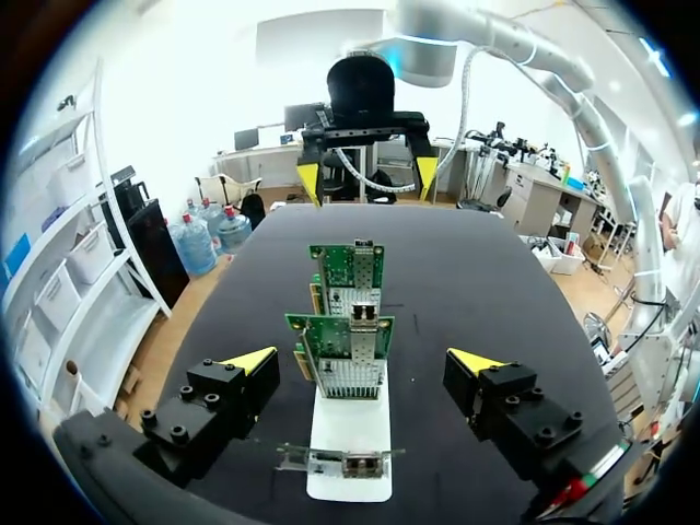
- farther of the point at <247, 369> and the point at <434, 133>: point at <434, 133>
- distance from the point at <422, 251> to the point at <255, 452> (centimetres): 43.8
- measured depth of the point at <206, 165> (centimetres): 199.1
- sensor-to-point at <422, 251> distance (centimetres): 45.4
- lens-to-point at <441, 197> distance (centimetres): 277.9
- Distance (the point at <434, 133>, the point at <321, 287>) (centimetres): 288.8
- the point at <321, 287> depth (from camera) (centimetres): 21.5
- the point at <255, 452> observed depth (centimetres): 16.4
